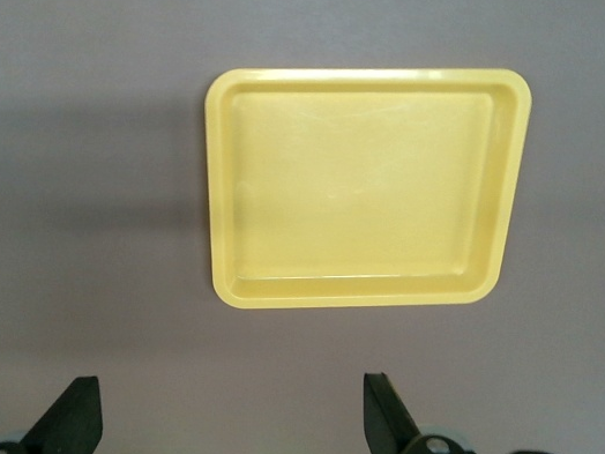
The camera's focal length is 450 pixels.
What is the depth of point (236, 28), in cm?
44.6
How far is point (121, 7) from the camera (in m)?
0.44
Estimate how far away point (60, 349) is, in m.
0.56
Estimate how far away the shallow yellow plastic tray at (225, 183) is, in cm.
49.1
